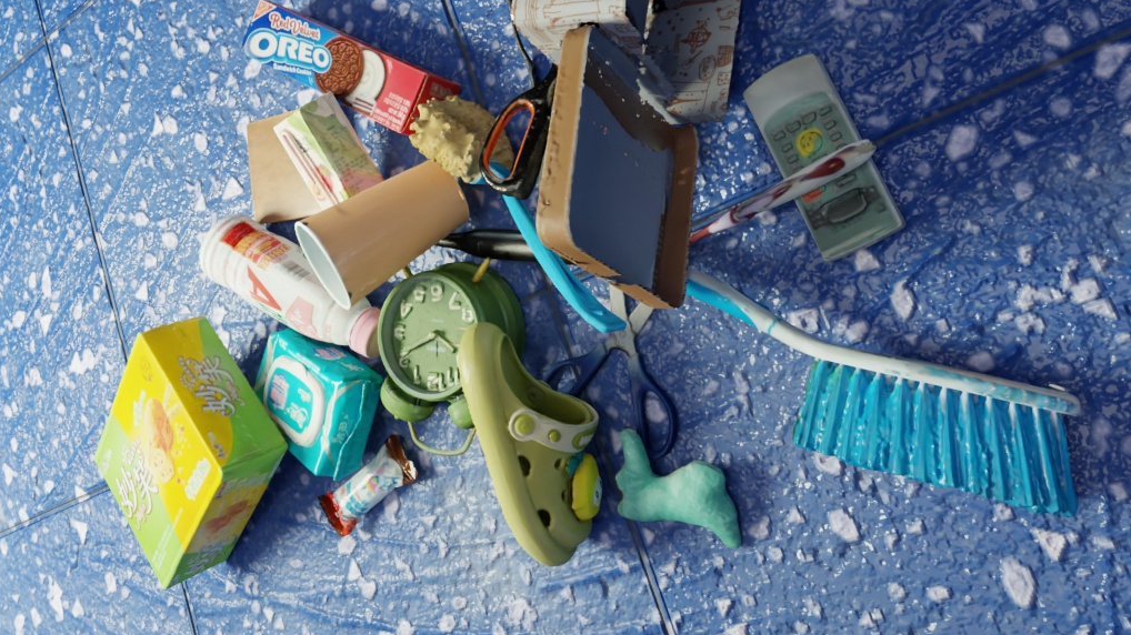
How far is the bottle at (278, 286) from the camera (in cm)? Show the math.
Opposite edges: (200, 239), (377, 346)
Real span across the line of sight ≈ 18.3 cm
Apparent span = √((377 − 200)² + (346 − 239)²) = 207 px
Focal length ≈ 1020 px
Depth = focal length × real span ÷ apparent span = 1020 × 18.3 ÷ 207 = 90.2 cm
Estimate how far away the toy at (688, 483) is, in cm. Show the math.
Opposite edges: (615, 478), (737, 513)
Real span across the line of sight ≈ 9.1 cm
Apparent span = √((737 − 615)² + (513 − 478)²) = 127 px
Depth = focal length × real span ÷ apparent span = 1020 × 9.1 ÷ 127 = 73.1 cm
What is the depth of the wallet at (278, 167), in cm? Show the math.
Opposite edges: (264, 118), (292, 220)
Real span across the line of sight ≈ 9.7 cm
Apparent span = √((292 − 264)² + (220 − 118)²) = 106 px
Depth = focal length × real span ÷ apparent span = 1020 × 9.7 ÷ 106 = 93.3 cm
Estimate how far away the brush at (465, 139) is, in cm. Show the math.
Opposite edges: (419, 110), (625, 324)
Real span across the line of sight ≈ 22.1 cm
Apparent span = √((625 − 419)² + (324 − 110)²) = 297 px
Depth = focal length × real span ÷ apparent span = 1020 × 22.1 ÷ 297 = 75.9 cm
